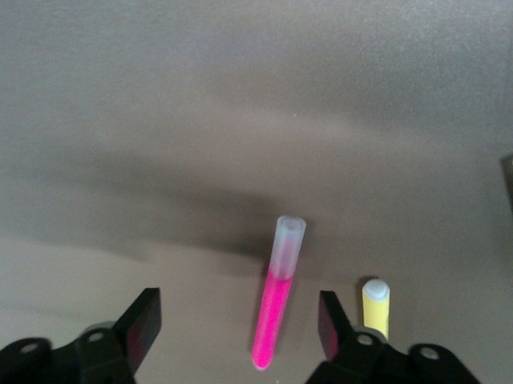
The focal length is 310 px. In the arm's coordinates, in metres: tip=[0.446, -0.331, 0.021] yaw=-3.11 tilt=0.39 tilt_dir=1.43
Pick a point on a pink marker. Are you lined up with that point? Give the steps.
Pink marker: pixel (274, 309)
Spot straight below the gripper: (245, 272)
Gap right in the picture ≈ 0.018 m
Gap up in the picture ≈ -0.024 m
Picture right, in the arm's axes = (cos(yaw), sin(yaw)) = (cos(-3.11), sin(-3.11)) = (-1.000, -0.032)
Picture up, in the arm's axes = (-sin(yaw), cos(yaw)) = (0.032, -1.000)
Move = gap right × picture right + gap up × picture up = 0.018 × (-1.000, -0.032) + (-0.024) × (0.032, -1.000) = (-0.019, 0.023) m
Goal = tip + move = (0.446, -0.331) + (-0.019, 0.023) = (0.427, -0.308) m
Length of the move = √((-0.019)² + 0.023²) = 0.030 m
Lined up (within 0.02 m)? 0.030 ≥ 0.02, so no
